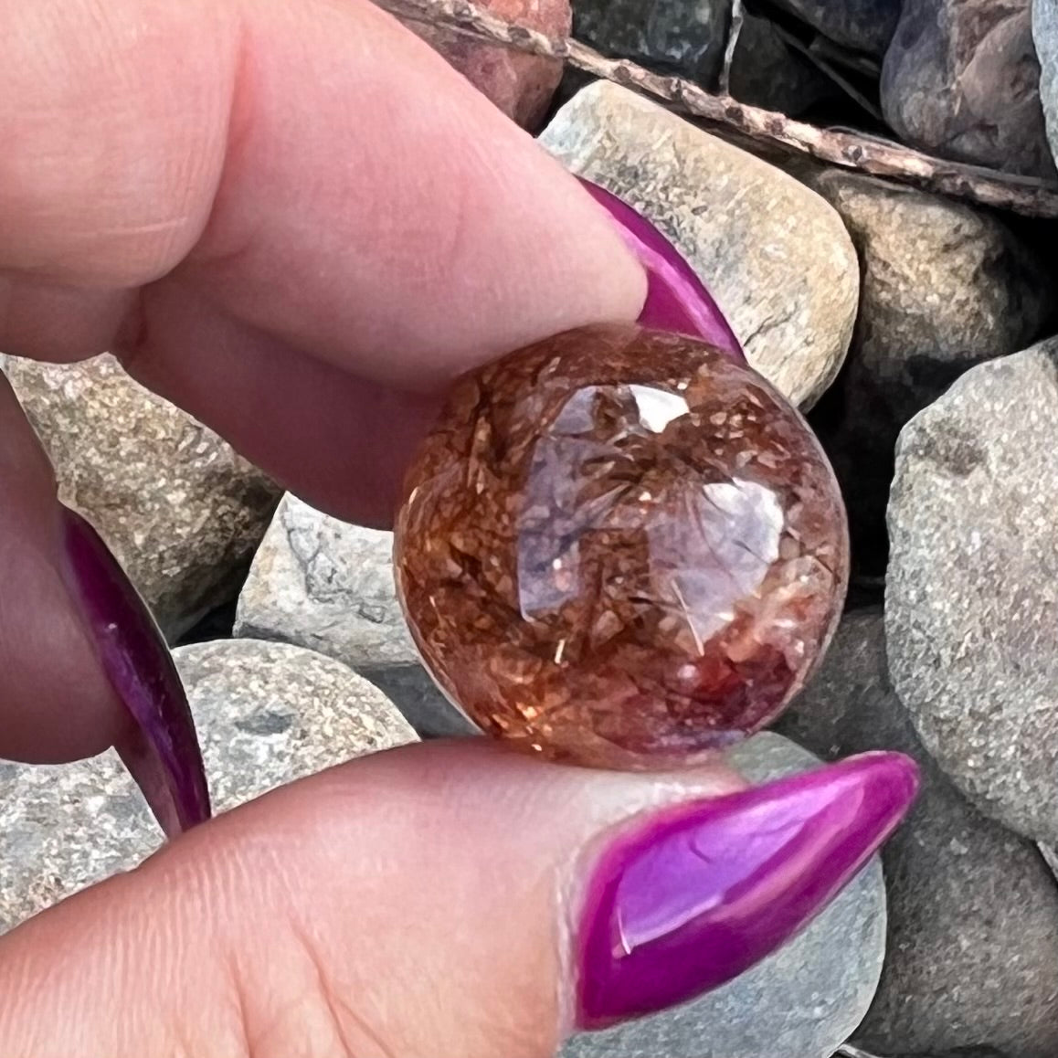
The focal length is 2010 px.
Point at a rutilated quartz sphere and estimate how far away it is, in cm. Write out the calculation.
Pixel: (620, 547)
Opposite edges: (404, 500), (842, 597)
Size in pixels = sqrt((842 - 404)^2 + (597 - 500)^2) = 449 px
Actual size: about 2.4 cm
Distance from the camera = focal length * actual size / size in pixels = 2010 * 2.4 / 449 = 10.7 cm
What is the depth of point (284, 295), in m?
0.132
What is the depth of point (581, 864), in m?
0.113
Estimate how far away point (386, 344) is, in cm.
13.3
